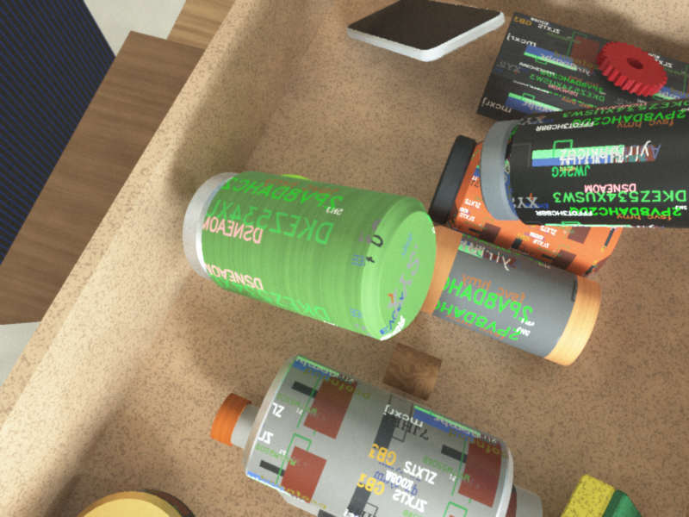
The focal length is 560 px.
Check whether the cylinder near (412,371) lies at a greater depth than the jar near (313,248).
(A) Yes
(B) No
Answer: A
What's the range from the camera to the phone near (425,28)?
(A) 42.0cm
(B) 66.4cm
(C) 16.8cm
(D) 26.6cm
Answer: A
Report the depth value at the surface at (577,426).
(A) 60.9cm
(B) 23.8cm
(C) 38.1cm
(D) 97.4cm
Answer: C
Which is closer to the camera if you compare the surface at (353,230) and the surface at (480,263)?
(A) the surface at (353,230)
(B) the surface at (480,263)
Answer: A
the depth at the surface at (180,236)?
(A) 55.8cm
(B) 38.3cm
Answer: B
